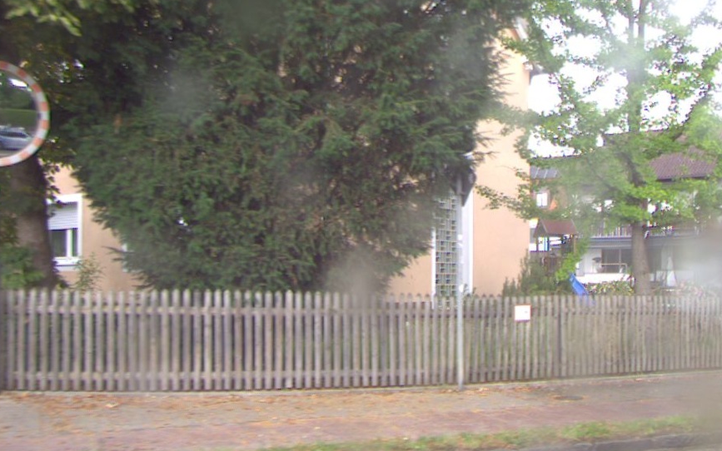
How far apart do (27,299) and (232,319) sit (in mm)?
2035

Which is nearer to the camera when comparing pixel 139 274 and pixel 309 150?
pixel 309 150

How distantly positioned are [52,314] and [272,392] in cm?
288

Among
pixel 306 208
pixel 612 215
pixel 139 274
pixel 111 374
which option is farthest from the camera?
pixel 612 215

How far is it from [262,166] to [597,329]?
190 inches

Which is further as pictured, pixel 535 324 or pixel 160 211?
pixel 535 324

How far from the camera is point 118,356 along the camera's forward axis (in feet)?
32.5

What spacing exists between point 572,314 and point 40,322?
6.36m

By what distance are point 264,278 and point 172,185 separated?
1.34 metres

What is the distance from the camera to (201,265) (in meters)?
8.60

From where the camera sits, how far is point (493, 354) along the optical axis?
381 inches

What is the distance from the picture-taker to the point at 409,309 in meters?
9.13

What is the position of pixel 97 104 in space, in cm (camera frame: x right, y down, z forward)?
(-269, -118, 842)

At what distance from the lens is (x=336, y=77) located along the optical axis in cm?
1039

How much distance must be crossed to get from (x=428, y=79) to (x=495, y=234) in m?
13.1

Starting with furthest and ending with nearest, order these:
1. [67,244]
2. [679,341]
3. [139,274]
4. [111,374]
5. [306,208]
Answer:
1. [67,244]
2. [679,341]
3. [139,274]
4. [306,208]
5. [111,374]

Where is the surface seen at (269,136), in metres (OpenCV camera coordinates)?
(-0.93, -0.86, 8.38)

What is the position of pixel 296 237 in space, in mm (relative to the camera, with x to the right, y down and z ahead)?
(-704, 127, 8877)

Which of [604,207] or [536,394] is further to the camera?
[604,207]

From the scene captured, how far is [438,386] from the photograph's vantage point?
895 centimetres

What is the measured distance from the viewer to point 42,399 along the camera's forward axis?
768cm

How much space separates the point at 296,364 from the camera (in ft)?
30.8

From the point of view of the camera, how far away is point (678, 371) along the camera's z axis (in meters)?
10.9
